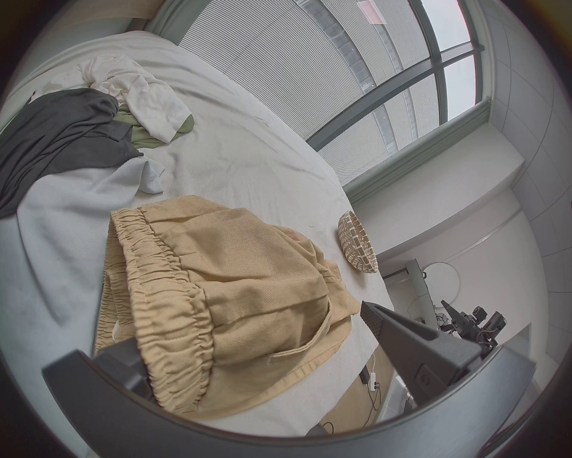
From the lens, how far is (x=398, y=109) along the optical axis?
1.017 meters

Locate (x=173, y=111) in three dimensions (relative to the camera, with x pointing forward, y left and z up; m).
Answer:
(0.214, 0.219, 0.229)

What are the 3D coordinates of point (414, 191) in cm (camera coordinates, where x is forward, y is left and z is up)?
(154.2, -160.1, 46.4)

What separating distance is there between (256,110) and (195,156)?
605 mm

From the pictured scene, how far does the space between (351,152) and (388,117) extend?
0.518 m

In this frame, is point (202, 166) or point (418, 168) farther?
point (418, 168)

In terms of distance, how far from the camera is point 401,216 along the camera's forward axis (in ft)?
5.318

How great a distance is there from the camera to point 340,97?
1021 mm

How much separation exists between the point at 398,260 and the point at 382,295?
5.742ft

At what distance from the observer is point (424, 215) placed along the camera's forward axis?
56.34 inches

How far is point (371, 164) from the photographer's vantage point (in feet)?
5.279

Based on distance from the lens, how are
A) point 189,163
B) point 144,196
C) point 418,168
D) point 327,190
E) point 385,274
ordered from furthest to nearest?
point 385,274 > point 418,168 > point 327,190 > point 189,163 > point 144,196

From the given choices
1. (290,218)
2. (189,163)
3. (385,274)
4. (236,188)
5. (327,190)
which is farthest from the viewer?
(385,274)

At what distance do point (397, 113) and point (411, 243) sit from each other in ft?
5.212

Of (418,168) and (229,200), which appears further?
(418,168)

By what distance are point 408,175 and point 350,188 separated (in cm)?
85.7

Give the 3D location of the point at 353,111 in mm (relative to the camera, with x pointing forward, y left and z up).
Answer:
(1080, -593, 1025)

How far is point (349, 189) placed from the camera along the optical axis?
68.67 inches

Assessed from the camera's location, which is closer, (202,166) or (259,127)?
(202,166)

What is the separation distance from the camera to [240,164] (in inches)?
13.46

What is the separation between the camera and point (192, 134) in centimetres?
26.5

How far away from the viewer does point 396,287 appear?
6.506 feet

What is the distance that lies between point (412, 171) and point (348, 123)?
1.192 metres
